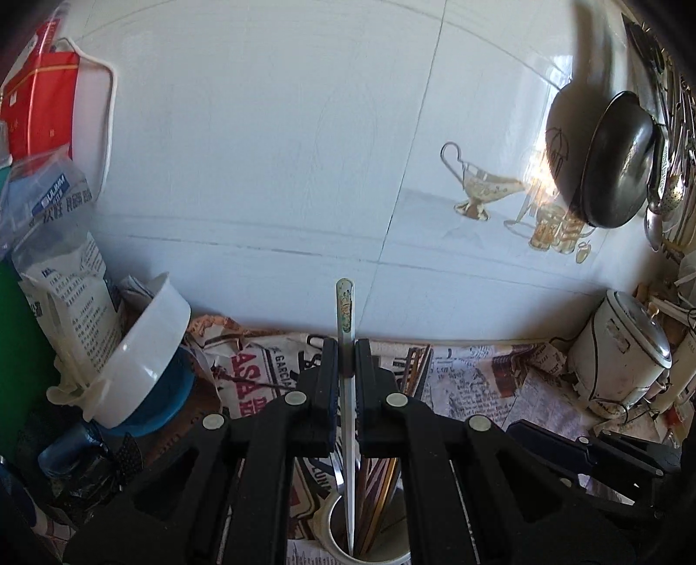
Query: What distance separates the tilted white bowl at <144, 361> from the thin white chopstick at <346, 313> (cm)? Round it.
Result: I'd say 18cm.
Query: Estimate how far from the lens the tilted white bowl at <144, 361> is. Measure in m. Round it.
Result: Depth: 0.16m.
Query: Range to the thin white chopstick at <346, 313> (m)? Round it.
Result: It's about 0.13m away.
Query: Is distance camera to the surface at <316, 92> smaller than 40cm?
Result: Yep.
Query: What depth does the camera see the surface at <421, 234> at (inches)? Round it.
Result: Estimated at 12in.
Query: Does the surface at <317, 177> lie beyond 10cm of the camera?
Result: Yep.
